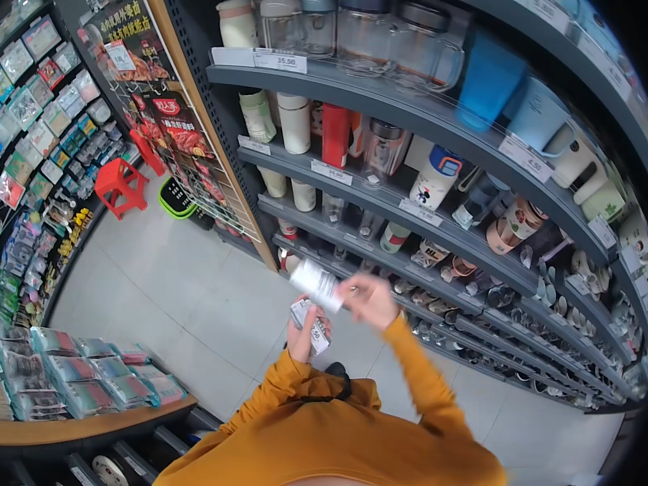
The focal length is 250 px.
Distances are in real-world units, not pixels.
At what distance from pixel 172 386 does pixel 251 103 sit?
1458 millimetres

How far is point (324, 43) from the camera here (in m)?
0.352

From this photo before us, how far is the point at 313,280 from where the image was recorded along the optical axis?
39.6 cm

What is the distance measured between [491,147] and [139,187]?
7.915 feet

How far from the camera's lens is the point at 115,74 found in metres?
0.386

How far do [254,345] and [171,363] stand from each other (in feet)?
2.213

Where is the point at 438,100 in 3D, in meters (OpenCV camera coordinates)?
(0.187, -0.223, 0.315)

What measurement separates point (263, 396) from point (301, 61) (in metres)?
0.565

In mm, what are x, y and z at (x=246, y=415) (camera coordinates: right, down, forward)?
(-132, 313, 355)

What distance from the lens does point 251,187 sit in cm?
80.1

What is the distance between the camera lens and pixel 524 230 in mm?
386

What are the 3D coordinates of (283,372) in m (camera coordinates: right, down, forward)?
(-0.065, 0.224, 0.382)

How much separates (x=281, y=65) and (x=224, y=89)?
20.3cm

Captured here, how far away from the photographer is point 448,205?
0.533 metres

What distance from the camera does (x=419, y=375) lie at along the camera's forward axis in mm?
365

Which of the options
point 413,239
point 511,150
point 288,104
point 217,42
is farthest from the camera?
point 413,239

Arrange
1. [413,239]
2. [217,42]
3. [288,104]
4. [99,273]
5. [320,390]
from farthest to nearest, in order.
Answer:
[99,273] → [413,239] → [320,390] → [288,104] → [217,42]

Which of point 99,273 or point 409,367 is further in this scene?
point 99,273

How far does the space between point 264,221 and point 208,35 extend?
0.886m

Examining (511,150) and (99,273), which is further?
(99,273)

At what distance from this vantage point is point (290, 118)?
19.78 inches

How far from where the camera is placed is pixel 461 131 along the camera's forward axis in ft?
0.966

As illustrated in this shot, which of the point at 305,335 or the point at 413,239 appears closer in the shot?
the point at 305,335
